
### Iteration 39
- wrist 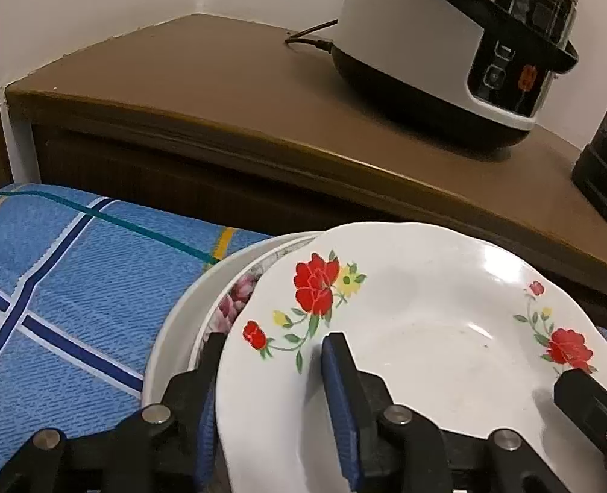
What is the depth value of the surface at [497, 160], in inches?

about 11.7 inches

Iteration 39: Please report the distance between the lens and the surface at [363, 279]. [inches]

about 6.0 inches


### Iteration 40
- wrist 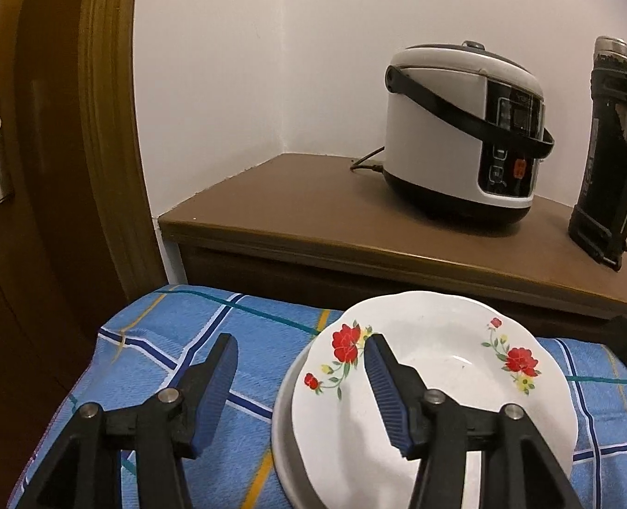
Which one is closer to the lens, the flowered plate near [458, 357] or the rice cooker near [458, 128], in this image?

the flowered plate

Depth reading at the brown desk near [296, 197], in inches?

about 13.7 inches

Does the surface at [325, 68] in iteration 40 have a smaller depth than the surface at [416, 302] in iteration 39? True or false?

false

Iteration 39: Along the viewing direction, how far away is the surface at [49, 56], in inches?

about 9.2 inches

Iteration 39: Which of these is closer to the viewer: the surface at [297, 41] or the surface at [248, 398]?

the surface at [248, 398]

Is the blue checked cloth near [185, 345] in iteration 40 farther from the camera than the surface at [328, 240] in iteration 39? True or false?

true

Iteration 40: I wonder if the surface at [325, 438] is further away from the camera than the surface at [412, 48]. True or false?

false

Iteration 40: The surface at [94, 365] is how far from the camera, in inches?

about 7.3 inches

